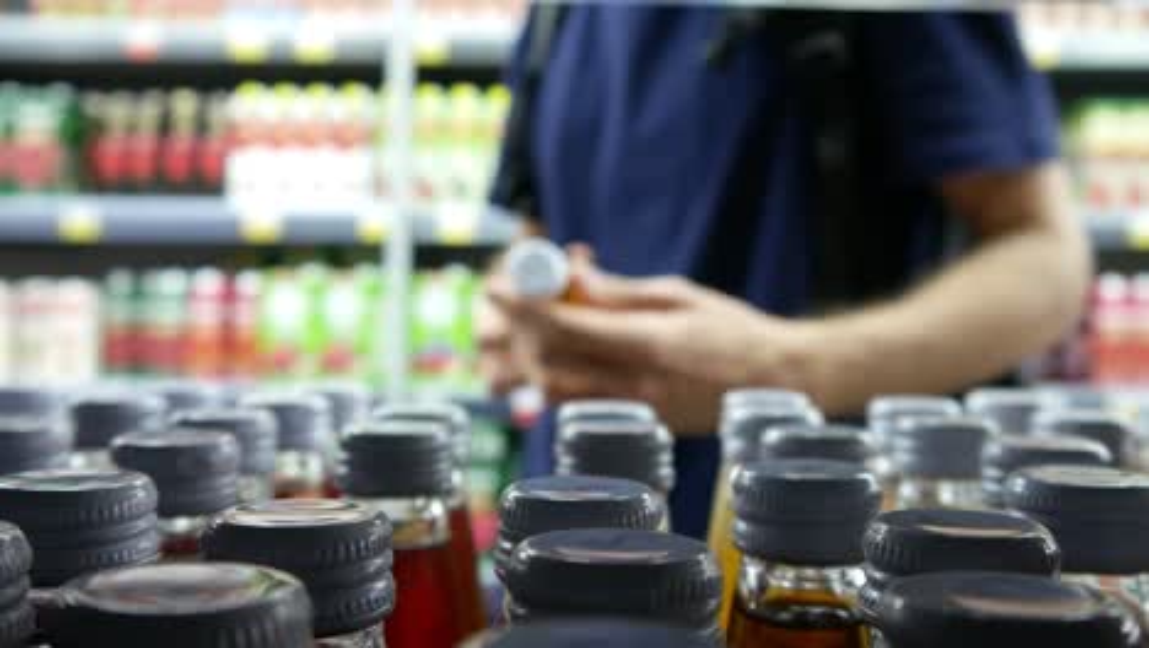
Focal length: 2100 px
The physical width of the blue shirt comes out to 0.4 meters.
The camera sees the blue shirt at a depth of 1.8 meters.
